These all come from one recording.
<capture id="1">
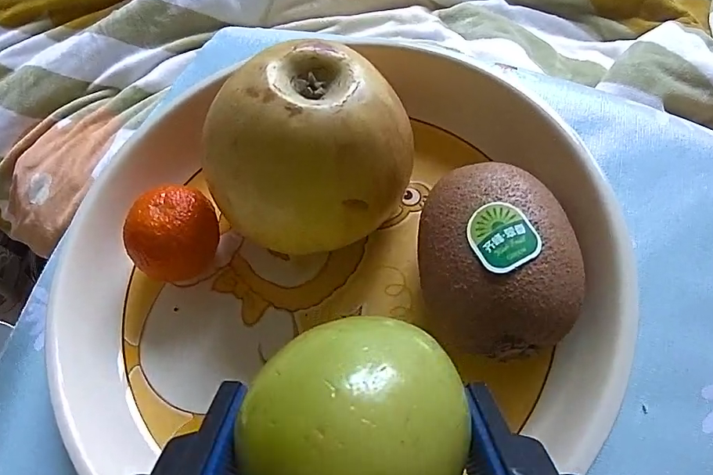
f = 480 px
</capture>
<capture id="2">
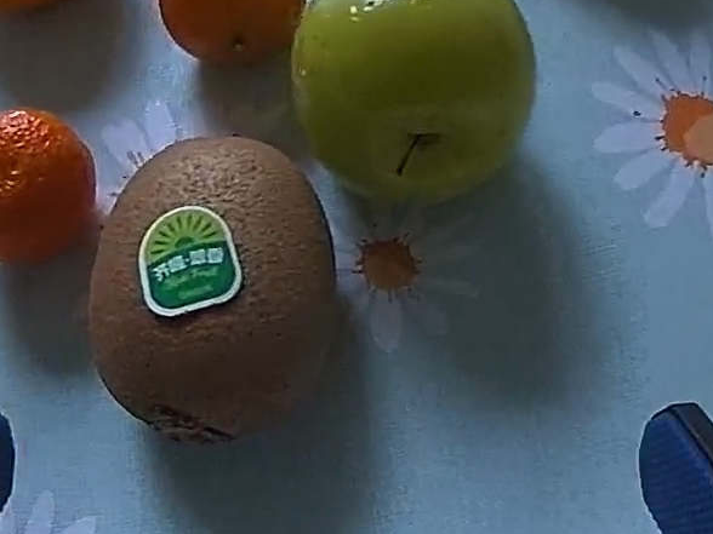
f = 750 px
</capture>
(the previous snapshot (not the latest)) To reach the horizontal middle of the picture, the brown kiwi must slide left.
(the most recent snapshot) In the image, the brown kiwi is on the left.
